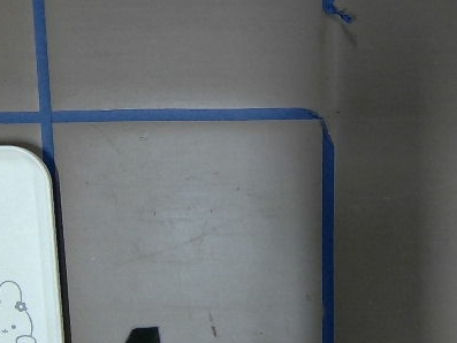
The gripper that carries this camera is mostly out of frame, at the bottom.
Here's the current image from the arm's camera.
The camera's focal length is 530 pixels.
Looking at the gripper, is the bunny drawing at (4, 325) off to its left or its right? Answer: left
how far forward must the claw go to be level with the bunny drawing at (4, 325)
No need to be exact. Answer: about 30 centimetres
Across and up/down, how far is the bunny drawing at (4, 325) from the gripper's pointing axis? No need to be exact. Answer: left: 27 centimetres; down: 14 centimetres
